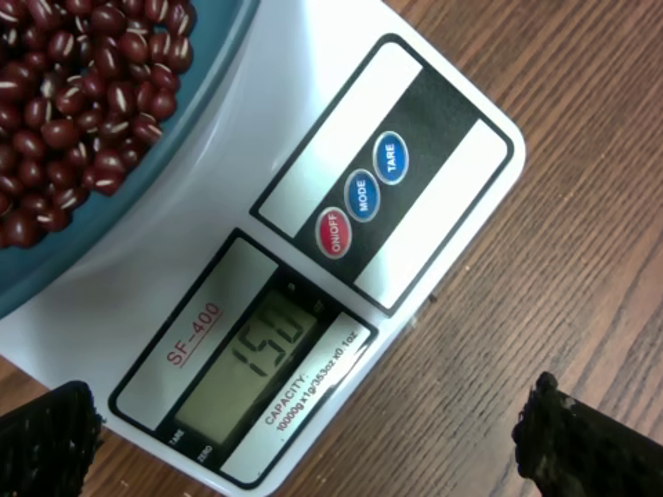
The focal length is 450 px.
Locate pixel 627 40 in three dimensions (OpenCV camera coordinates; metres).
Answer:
(0.104, -0.073, 0.160)

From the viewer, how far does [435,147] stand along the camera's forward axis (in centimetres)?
13.9

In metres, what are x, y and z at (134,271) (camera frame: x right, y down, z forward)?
(-0.058, 0.007, 0.129)

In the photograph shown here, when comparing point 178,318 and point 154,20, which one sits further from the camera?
point 178,318

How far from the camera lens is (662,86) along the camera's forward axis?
0.531 ft

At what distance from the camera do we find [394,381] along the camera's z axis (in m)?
0.16

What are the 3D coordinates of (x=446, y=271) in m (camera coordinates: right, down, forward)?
(0.041, 0.008, 0.160)

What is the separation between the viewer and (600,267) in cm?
16.5

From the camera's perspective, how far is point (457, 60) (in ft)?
0.51

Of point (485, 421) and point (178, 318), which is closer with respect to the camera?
point (178, 318)

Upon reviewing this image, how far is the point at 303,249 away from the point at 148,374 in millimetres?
60

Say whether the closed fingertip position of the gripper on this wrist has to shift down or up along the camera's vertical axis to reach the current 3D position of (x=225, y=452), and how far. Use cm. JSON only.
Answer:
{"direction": "down", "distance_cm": 3.1}

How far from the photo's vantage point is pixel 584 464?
0.259ft

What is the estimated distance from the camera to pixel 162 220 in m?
0.13

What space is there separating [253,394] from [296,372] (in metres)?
0.01

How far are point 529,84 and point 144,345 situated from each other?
15.4 cm

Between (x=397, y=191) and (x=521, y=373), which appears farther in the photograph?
(x=521, y=373)

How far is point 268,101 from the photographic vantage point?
5.10 inches

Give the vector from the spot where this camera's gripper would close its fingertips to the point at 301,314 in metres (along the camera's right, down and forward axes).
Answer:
(-0.006, -0.014, 0.044)

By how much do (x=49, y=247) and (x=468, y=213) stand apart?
0.382 feet

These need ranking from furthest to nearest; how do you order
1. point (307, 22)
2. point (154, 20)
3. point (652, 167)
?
1. point (652, 167)
2. point (307, 22)
3. point (154, 20)

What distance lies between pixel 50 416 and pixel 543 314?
0.15 meters

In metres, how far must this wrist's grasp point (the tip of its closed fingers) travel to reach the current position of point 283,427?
0.06

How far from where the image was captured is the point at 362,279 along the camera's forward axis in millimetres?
141

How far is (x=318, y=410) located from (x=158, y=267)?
0.07 meters

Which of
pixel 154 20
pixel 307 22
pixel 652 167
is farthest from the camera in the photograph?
pixel 652 167

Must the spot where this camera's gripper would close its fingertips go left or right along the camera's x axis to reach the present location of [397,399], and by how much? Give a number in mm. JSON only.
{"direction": "right", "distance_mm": 27}
